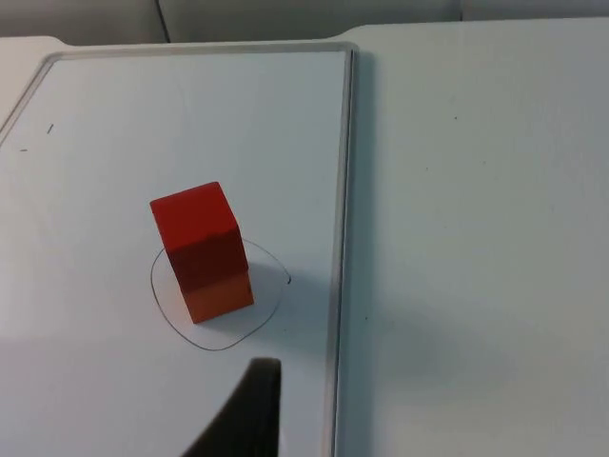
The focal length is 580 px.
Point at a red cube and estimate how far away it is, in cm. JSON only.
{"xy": [195, 219], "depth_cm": 39.0}
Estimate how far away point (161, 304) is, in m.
0.47
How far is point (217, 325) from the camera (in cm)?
45.2
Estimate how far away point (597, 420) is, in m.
0.38
